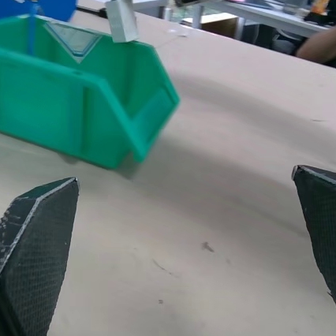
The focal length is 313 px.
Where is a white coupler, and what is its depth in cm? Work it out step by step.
Position in the image: (121, 19)
Edge pixels: (109, 23), (135, 17)
Size in pixels = √((135 - 109)² + (23 - 17)²) = 27 px
Real size ≈ 2.4 cm
Depth = focal length · real size / size in pixels = 313 · 2.4 / 27 = 27.8 cm
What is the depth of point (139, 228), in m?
0.214
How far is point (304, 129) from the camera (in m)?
0.380
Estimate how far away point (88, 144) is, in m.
0.238
